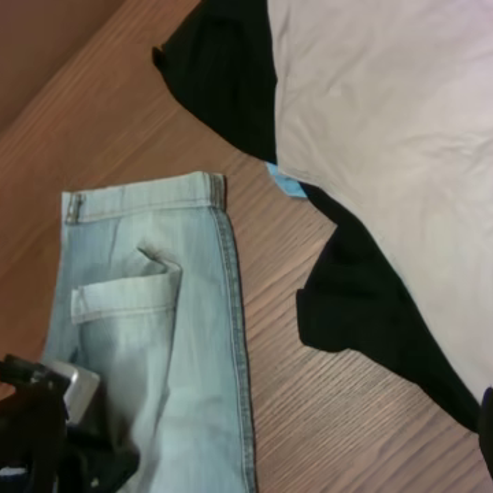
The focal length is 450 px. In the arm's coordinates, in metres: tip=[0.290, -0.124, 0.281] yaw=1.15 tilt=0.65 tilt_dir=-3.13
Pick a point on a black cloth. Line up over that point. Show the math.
Black cloth: at (359, 315)
Going straight down, the gripper lands at: (376, 340)
Offset right in the image ≈ -0.012 m
Offset up in the image ≈ 0.019 m
Image right, in the arm's axes = (cos(yaw), sin(yaw)) = (cos(1.15), sin(1.15)) = (0.408, 0.913)
Image up, in the arm's axes = (-sin(yaw), cos(yaw)) = (-0.913, 0.408)
Move = offset right × image right + offset up × image up = -0.012 × (0.408, 0.913) + 0.019 × (-0.913, 0.408) = (-0.022, -0.003) m
Target = tip + move = (0.290, -0.124) + (-0.022, -0.003) = (0.268, -0.127) m
Length of the move = √((-0.022)² + (-0.003)²) = 0.022 m
Lined up before moving (within 0.02 m)? 0.022 ≥ 0.02, so no
